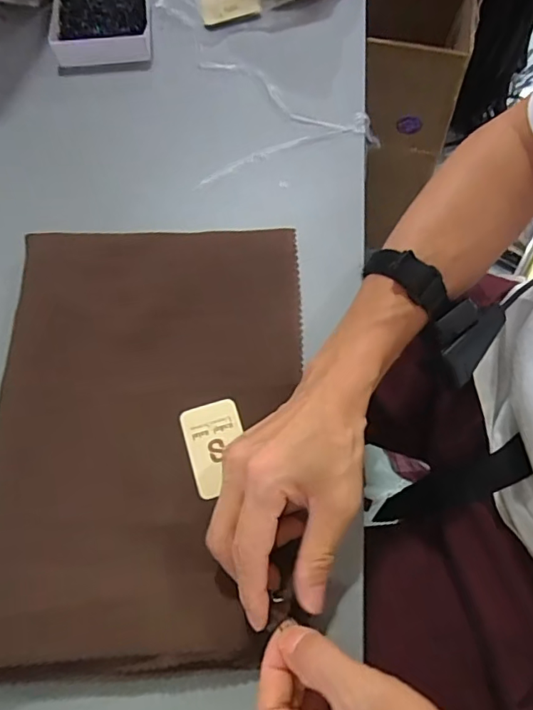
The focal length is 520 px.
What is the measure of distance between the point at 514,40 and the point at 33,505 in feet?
4.316

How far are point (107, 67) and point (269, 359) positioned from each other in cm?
37.6

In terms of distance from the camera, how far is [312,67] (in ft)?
1.771

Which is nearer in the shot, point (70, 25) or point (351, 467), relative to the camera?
point (351, 467)

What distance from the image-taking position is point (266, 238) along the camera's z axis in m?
0.434

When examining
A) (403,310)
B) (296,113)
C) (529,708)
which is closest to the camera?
(403,310)

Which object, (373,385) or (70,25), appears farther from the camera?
(70,25)

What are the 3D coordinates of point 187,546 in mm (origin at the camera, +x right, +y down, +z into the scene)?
(-49, 123, 346)

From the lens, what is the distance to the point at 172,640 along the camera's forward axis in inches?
12.53

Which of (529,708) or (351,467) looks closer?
(351,467)

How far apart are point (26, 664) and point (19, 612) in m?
0.028

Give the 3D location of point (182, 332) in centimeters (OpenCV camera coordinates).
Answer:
(-6.4, -1.8, 41.2)

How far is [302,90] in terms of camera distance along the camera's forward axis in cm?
52.5

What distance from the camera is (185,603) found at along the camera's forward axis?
12.92 inches

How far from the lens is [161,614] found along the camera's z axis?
12.81 inches

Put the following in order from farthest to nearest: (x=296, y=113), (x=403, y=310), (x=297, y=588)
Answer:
(x=296, y=113), (x=403, y=310), (x=297, y=588)

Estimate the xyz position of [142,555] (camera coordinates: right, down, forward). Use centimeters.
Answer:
(-7.7, 12.7, 34.5)

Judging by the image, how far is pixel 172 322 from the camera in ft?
1.364

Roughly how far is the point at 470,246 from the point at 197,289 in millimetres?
209

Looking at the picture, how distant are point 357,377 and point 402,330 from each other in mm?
46

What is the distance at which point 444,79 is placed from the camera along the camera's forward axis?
0.866m

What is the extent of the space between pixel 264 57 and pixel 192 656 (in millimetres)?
541

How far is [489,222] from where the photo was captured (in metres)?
0.350
